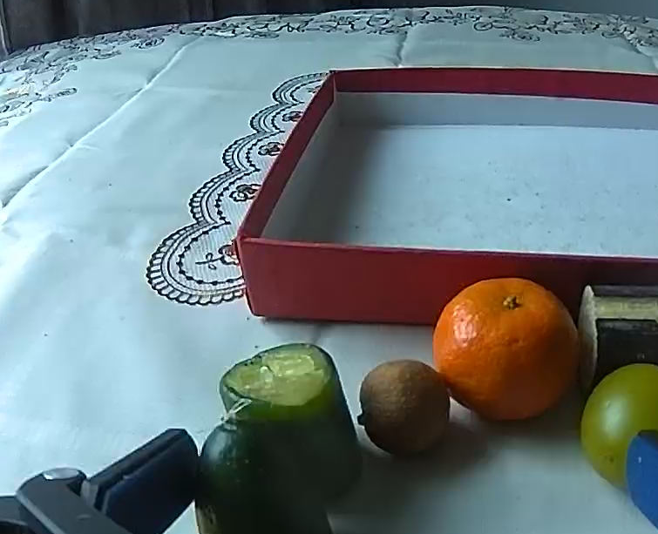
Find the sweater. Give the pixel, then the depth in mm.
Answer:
No sweater in view, so I can't say.
Give the pixel coordinates of a red tray.
Answer:
527,264
